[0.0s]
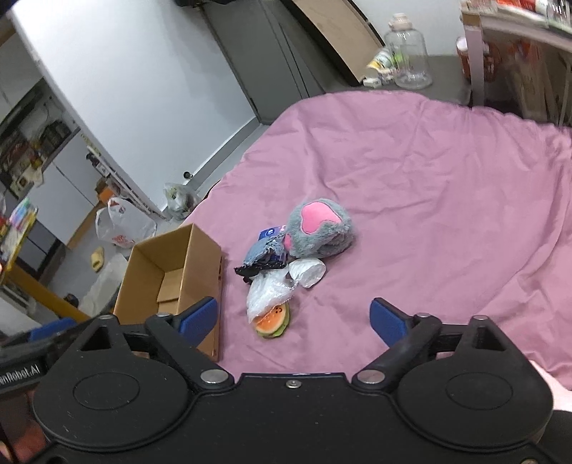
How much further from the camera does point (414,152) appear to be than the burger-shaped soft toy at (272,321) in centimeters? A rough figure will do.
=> 10
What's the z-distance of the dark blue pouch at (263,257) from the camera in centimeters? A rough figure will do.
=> 35
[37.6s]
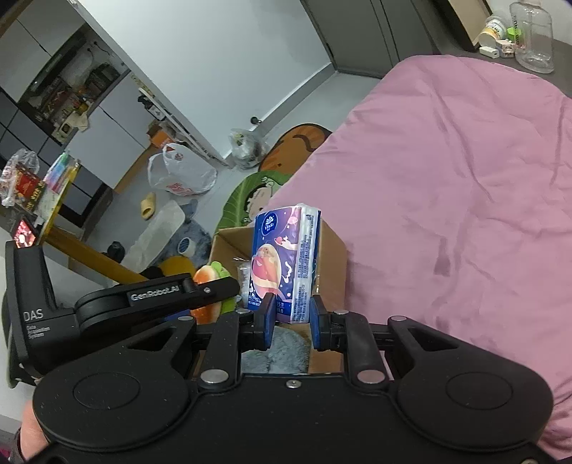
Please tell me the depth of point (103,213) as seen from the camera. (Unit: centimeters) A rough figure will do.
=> 207
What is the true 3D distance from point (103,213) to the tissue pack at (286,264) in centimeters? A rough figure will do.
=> 266
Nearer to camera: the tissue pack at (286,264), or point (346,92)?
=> tissue pack at (286,264)
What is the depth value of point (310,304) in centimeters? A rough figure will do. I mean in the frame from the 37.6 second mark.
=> 13
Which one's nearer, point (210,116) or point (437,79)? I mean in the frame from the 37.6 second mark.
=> point (437,79)
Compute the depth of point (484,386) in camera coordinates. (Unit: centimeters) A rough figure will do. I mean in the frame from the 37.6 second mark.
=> 4
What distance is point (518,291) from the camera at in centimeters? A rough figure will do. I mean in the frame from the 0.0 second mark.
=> 20
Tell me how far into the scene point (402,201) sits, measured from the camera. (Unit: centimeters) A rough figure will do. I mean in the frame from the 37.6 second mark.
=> 34
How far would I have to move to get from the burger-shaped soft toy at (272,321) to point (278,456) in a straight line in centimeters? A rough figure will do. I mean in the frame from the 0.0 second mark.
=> 29
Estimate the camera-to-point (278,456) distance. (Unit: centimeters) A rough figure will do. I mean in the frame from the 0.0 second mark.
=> 3
